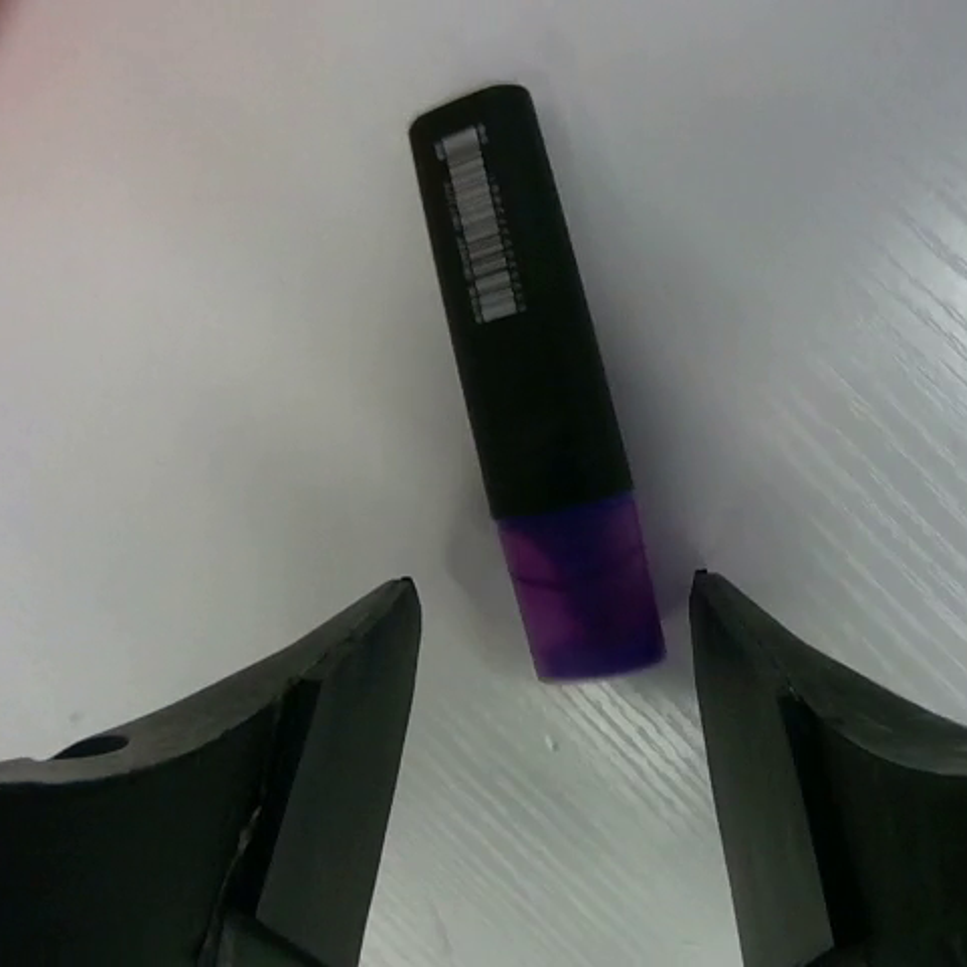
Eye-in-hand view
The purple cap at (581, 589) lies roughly 12mm from the fingertips.
